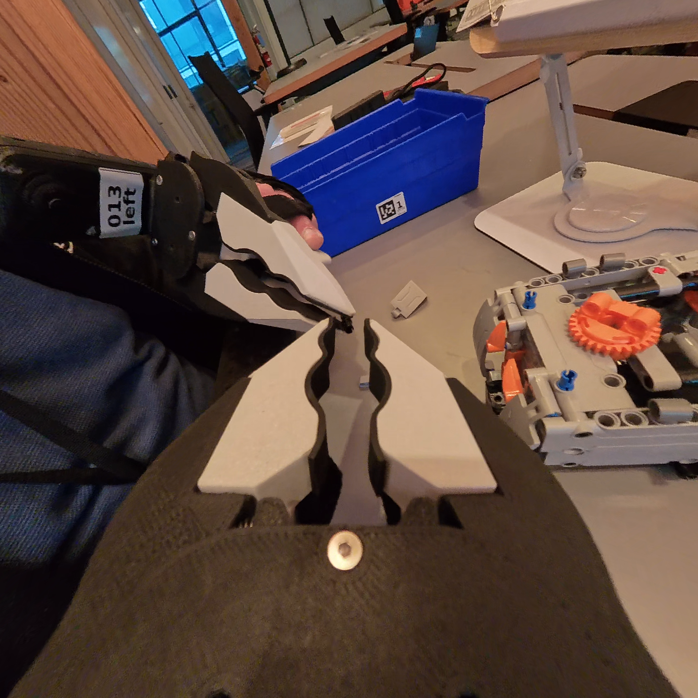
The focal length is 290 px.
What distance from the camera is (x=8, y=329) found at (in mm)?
213

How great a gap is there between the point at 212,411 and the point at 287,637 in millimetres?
55

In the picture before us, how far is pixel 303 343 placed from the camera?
111 mm

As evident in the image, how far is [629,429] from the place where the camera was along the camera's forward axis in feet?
0.34

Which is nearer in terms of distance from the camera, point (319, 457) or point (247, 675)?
point (247, 675)

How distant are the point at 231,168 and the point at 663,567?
0.30 m

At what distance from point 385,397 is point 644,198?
1.234ft

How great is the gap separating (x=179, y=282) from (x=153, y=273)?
18.1cm

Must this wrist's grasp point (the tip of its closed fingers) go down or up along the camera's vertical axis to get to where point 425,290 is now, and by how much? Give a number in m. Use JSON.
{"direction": "up", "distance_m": 0.051}

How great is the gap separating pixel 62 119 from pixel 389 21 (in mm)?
6617

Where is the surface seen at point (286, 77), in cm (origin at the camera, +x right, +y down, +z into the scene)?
(-39.5, -171.1, 184.7)

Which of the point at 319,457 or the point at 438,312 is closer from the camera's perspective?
the point at 319,457

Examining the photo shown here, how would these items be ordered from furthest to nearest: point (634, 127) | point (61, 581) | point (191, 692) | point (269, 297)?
point (634, 127)
point (61, 581)
point (269, 297)
point (191, 692)

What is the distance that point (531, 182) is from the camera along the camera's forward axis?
1.268 feet

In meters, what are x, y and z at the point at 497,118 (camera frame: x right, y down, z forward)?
(0.282, -0.436, 0.554)

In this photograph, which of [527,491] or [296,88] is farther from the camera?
[296,88]

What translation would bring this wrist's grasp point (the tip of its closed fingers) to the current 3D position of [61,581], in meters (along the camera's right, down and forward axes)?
(-0.191, 0.169, 0.042)

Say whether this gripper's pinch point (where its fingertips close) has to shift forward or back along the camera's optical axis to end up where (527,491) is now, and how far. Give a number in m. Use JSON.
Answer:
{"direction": "back", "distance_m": 0.090}

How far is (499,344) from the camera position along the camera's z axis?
0.527ft

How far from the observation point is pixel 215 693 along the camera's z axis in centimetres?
3.6

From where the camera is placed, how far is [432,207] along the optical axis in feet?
1.40

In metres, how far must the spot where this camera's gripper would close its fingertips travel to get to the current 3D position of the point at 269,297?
0.05

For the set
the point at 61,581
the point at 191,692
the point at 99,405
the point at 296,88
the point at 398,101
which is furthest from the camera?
the point at 296,88

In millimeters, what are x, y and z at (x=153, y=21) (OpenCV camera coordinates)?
(-2769, -4625, 4142)

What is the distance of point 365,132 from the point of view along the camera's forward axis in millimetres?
507

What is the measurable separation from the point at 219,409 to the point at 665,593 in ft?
0.72

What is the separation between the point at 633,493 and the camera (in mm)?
165
